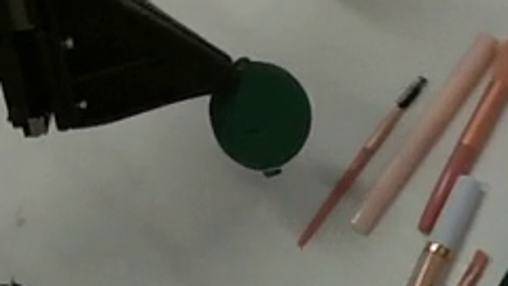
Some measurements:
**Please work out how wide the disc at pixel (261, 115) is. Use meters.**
From the image, the width of the disc at pixel (261, 115) is estimated at 0.048 meters.

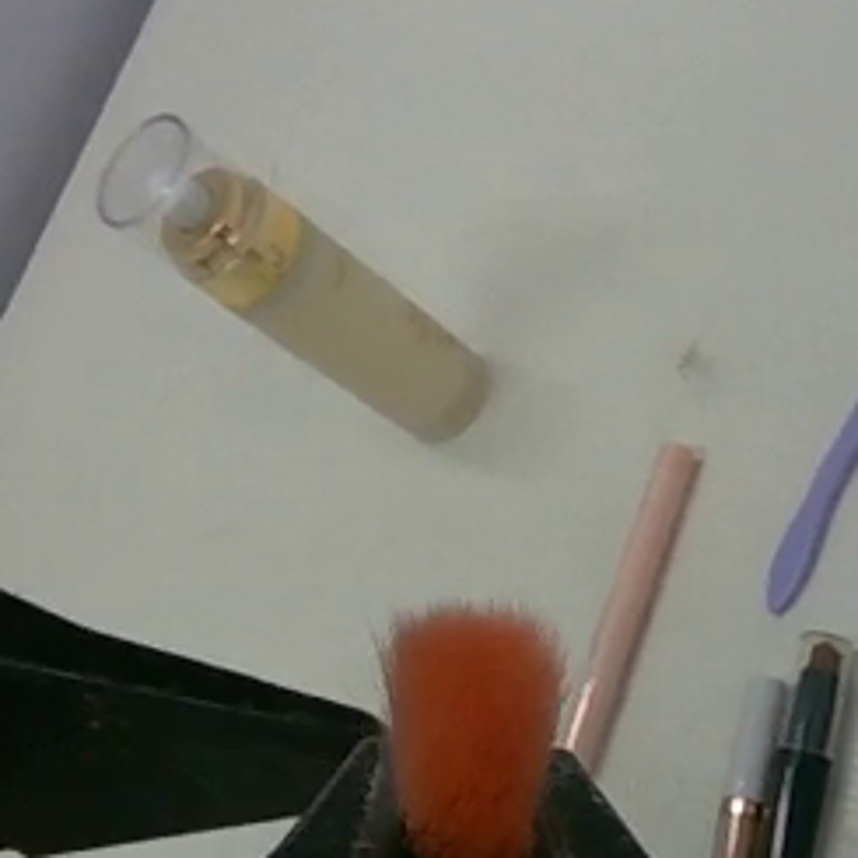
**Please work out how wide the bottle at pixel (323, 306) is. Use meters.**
From the image, the width of the bottle at pixel (323, 306) is estimated at 0.040 meters.

